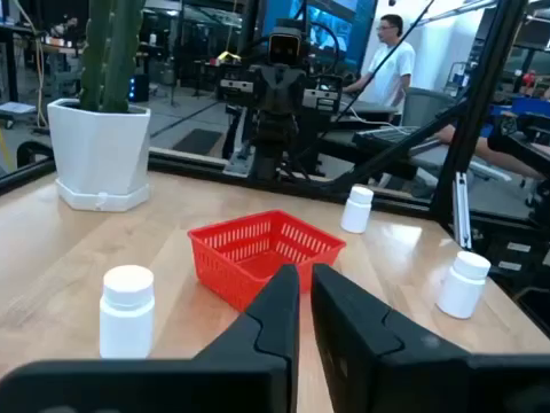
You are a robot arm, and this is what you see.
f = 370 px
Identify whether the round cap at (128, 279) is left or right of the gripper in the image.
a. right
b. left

b

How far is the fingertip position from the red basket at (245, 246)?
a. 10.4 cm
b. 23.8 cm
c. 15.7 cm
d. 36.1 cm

d

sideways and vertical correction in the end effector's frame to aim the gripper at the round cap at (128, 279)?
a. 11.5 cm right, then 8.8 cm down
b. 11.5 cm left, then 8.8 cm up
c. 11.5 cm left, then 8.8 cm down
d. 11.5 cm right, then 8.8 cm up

c

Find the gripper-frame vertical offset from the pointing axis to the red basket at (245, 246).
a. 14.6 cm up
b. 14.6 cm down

b

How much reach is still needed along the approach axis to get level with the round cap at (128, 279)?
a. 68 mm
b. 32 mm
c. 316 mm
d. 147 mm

d

